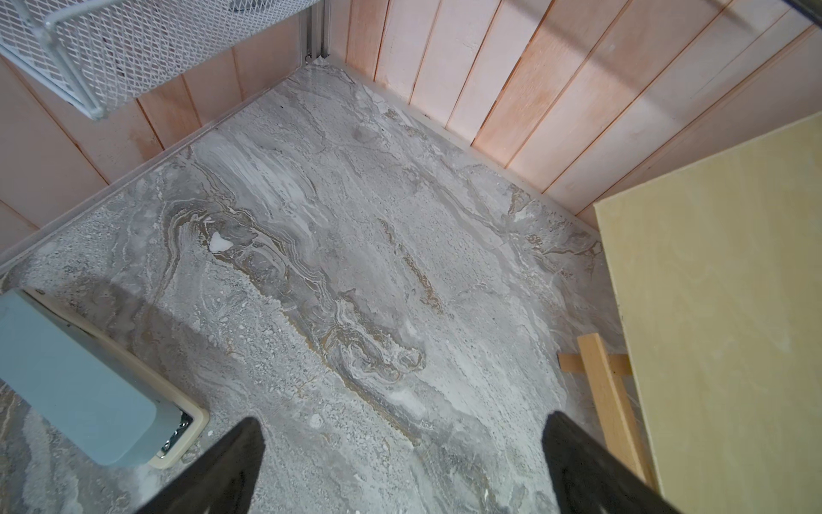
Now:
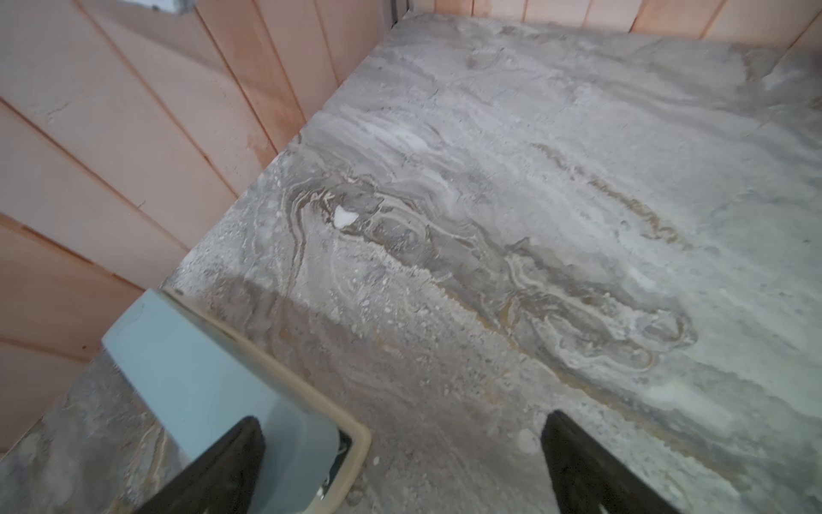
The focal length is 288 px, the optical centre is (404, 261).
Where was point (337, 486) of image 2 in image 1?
[175, 450]
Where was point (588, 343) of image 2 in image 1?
[369, 364]
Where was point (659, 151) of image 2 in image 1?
[449, 246]
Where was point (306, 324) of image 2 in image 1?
[168, 331]
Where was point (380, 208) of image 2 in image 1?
[253, 243]
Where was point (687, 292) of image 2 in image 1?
[430, 339]
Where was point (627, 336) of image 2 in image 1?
[391, 361]
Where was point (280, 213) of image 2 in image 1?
[157, 226]
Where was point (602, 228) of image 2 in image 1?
[401, 291]
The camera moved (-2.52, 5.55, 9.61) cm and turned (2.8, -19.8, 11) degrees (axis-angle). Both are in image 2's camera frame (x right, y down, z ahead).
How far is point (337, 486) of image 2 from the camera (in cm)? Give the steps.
Match in image 1: (175, 450)
Lens distortion: small, but non-square pixels can throw off triangulation
Depth by eye ≈ 13.7 cm
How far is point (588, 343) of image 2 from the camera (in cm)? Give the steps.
Match in image 1: (369, 364)
Lens distortion: small
With the camera's turn undone = (369, 364) rotated by (-2.8, 19.8, -11) degrees = (493, 379)
Parallax in x = 493 - 588 = -95 px
Pixels from centre = 493 - 404 = 89 px
Depth = (focal length * move right - pixels from centre * move ahead) / parallax = (288 * (-2.52) - 89 * 9.61) / (-95) = (-725.76 - 855.29) / (-95) = -1581.05 / (-95) = 16.6 cm
